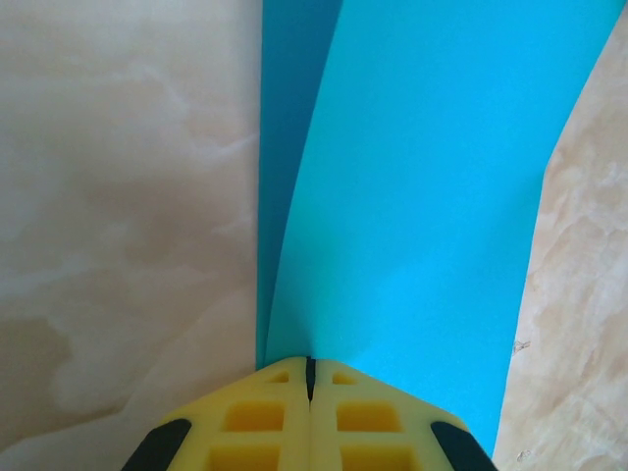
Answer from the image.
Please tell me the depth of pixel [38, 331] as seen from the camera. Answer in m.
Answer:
0.063 metres
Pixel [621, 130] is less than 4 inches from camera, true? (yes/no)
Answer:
no
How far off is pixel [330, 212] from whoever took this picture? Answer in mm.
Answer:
83 millimetres
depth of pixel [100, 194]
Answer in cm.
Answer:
6.2 centimetres
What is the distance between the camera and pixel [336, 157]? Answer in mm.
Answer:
80 millimetres
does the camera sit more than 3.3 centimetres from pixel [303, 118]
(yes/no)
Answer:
yes
